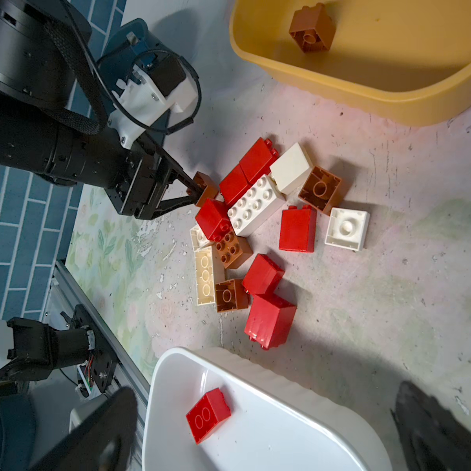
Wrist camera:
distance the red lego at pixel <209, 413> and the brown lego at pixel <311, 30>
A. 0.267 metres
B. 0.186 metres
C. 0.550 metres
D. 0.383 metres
D
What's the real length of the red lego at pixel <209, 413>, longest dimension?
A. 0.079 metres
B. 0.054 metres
B
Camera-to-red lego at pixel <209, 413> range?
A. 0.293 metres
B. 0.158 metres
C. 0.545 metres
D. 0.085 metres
A
